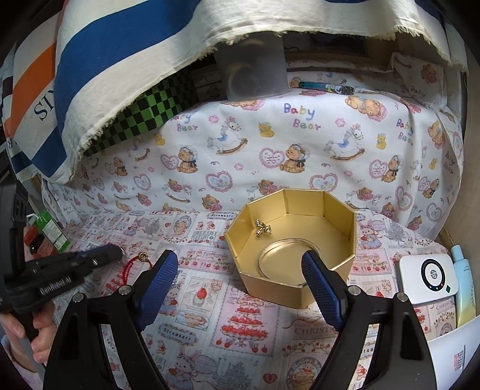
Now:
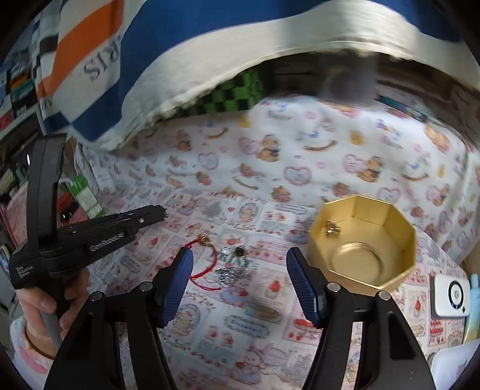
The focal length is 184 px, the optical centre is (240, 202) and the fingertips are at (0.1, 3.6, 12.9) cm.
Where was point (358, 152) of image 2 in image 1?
[273, 144]
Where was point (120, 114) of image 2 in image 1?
[64, 150]
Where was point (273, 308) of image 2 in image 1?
[200, 315]
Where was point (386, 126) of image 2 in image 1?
[294, 108]
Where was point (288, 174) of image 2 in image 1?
[210, 181]
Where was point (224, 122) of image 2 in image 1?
[145, 143]
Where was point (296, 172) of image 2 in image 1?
[216, 178]
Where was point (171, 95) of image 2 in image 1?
[85, 130]
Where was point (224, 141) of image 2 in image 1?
[150, 160]
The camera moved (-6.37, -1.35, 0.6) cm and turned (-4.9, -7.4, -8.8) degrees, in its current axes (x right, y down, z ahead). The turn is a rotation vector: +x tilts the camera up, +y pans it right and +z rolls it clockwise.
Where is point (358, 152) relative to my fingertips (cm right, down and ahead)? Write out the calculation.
Same point in image 1: (273, 144)
Lens distortion: too large to triangulate
Estimated depth ≈ 17.1 cm
Right of the camera ≈ 13.3 cm
Down from the camera ≈ -5.6 cm
Offset = (right, down, depth) - fingertips = (13.3, -5.6, 17.1) - (0.1, 3.6, 12.9) = (13.2, -9.2, 4.2) cm
Is that point where the fingertips would close? no
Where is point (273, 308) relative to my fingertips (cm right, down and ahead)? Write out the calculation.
Same point in image 1: (200, 315)
Lens distortion: too large to triangulate
Estimated depth ≈ 15.2 cm
Right of the camera ≈ 3.1 cm
Down from the camera ≈ 10.1 cm
Offset = (right, down, depth) - fingertips = (3.1, 10.1, 15.2) - (0.1, 3.6, 12.9) = (3.0, 6.5, 2.3) cm
Is that point where the fingertips would close? no
